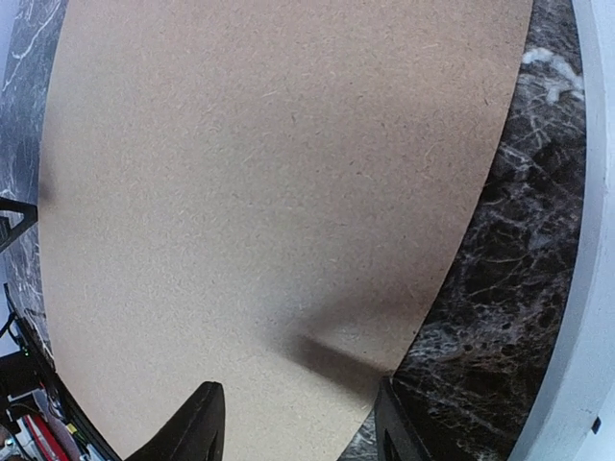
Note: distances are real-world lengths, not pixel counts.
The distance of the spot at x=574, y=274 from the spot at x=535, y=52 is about 5.7 centimetres.
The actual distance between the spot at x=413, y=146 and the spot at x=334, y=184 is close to 2.5 centimetres.
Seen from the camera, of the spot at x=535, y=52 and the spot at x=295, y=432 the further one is the spot at x=295, y=432.
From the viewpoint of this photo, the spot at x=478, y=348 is 7.9 centimetres away.
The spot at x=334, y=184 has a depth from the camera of 9.4 centimetres.
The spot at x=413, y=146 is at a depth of 8.1 centimetres.
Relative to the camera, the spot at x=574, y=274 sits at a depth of 6.3 centimetres.
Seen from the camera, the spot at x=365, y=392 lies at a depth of 9.8 centimetres.
